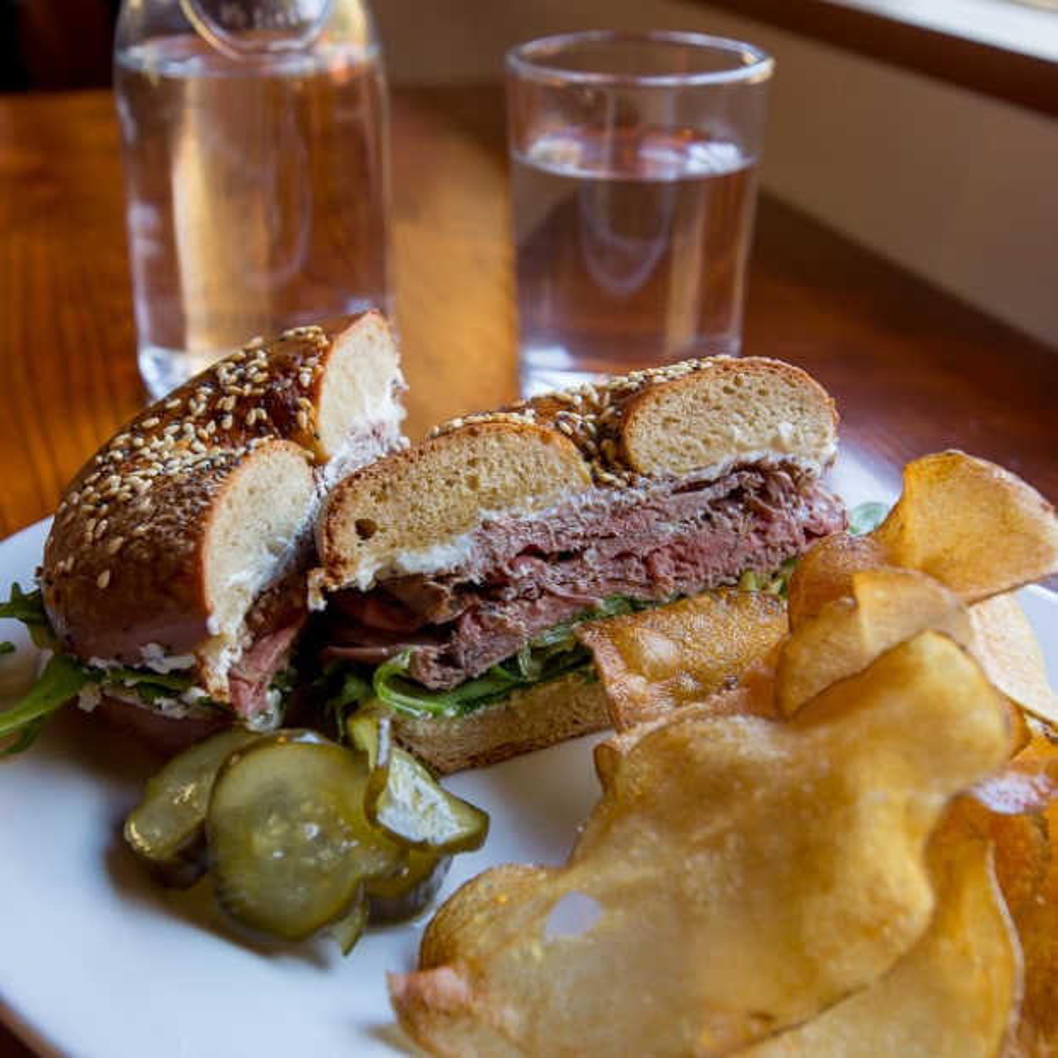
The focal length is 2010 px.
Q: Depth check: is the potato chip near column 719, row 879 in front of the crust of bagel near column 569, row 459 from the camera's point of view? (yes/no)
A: yes
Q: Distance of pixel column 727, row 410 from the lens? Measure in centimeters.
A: 38.8 cm
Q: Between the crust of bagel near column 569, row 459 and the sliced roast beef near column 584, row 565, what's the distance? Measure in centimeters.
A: 2.3 cm
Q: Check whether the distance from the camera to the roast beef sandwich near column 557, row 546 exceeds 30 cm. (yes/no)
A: yes
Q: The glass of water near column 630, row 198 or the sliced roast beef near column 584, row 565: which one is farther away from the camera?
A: the glass of water
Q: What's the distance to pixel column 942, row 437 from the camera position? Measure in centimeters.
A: 50.4 cm
